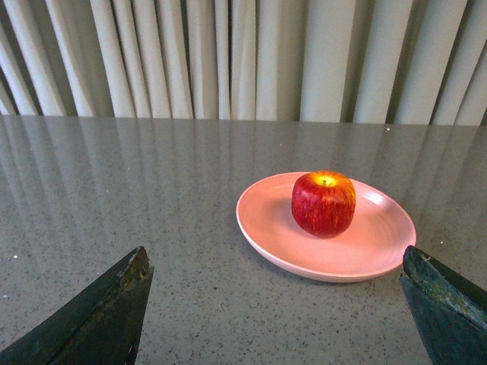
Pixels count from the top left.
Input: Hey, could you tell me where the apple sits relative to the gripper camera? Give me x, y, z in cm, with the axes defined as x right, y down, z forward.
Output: (8.0, 1.3, 30.2)
